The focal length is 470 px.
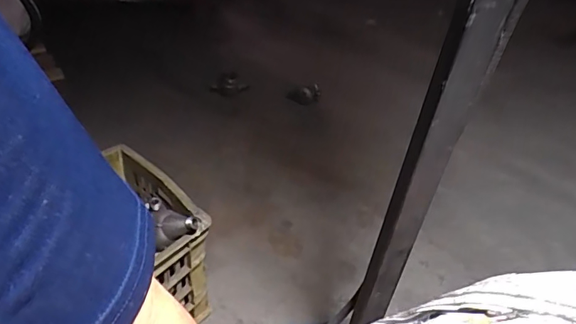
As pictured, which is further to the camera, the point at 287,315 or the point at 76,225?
the point at 287,315

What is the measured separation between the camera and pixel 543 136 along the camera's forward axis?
1397mm

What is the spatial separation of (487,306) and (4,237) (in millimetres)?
453

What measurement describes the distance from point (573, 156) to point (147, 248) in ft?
4.831

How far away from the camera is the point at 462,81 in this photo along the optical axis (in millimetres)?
511

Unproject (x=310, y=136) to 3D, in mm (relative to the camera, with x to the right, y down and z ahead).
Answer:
(75, -86, 1595)

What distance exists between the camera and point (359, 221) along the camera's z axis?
130.6 centimetres

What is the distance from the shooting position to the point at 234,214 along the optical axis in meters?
1.368

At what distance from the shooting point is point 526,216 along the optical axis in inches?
54.22

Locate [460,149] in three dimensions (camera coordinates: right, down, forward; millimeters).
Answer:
(509, -36, 1388)

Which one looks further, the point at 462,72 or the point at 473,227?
the point at 473,227

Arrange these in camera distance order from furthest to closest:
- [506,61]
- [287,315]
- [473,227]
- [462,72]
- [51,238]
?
1. [473,227]
2. [506,61]
3. [287,315]
4. [462,72]
5. [51,238]

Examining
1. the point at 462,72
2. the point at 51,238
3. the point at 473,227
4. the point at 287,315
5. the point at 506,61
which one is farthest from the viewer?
the point at 473,227

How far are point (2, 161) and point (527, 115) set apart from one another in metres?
1.461

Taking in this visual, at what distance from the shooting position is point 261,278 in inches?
45.83

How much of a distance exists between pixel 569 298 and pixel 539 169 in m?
1.060

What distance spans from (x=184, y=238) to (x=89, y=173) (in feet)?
2.216

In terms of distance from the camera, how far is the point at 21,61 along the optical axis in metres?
0.178

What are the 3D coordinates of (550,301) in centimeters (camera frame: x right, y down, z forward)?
(25.8, 13.7, 46.4)

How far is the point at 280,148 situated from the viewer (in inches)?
62.51

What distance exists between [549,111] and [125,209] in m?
1.444

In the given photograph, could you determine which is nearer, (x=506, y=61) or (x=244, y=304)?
(x=244, y=304)

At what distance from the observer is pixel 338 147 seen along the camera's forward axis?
1526 mm
